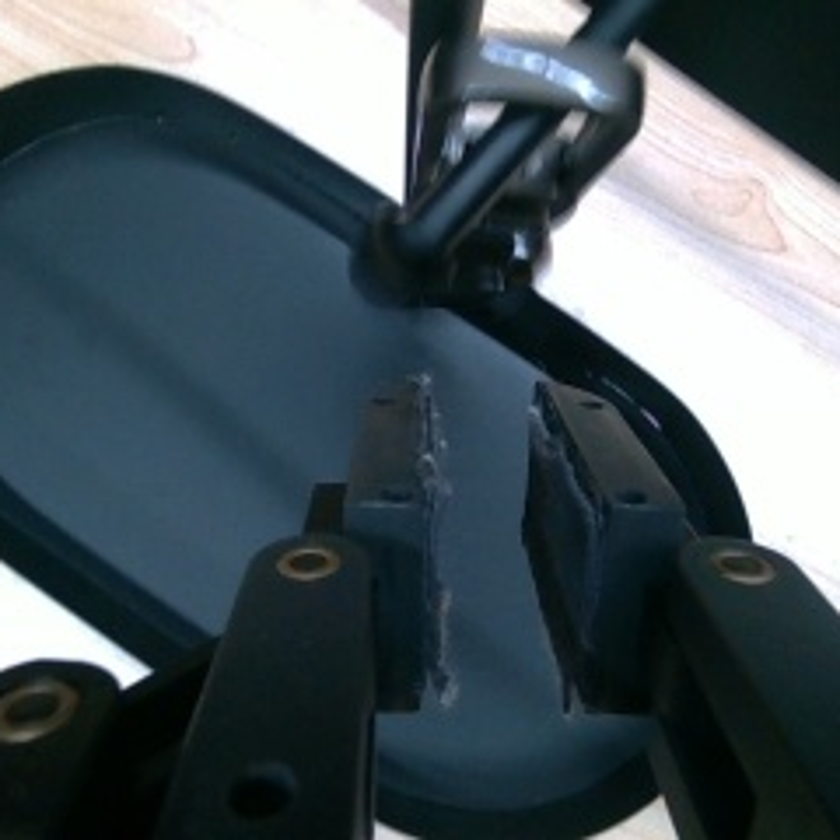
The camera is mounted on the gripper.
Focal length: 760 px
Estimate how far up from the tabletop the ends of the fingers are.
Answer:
14.3 centimetres.
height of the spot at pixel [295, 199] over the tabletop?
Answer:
0.0 centimetres.
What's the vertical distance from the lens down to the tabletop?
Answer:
25.5 centimetres.
